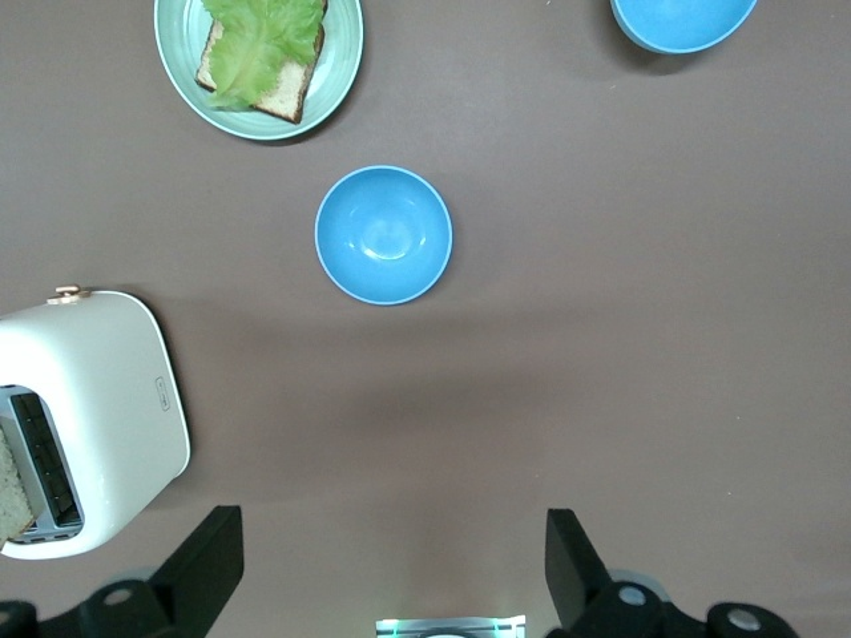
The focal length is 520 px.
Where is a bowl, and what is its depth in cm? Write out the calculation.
Pixel: (382, 219)
Endpoints: (383, 166), (383, 305)
Apparent size = 305 - 166 = 139 px
Real size ≈ 13.5 cm
Distance from the camera = focal length · real size / apparent size = 520 · 13.5 / 139 = 50.5 cm
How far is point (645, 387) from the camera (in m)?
0.585
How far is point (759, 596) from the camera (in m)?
0.647
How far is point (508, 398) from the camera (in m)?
0.591
